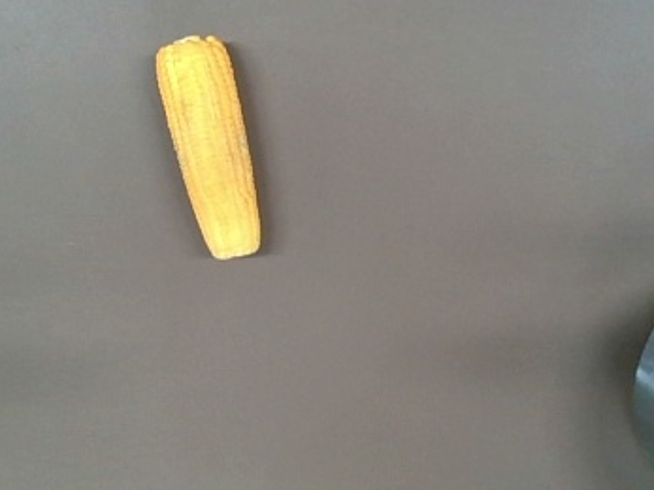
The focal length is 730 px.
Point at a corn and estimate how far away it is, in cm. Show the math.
Position in the image: (198, 87)
Edges: (186, 38), (237, 254)
Apparent size = √((237 − 186)² + (254 − 38)²) = 222 px
Actual size ≈ 15.1 cm
Depth = focal length × actual size / apparent size = 730 × 15.1 / 222 = 49.7 cm
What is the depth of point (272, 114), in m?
0.53
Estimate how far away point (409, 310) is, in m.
0.56
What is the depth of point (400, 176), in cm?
53.9
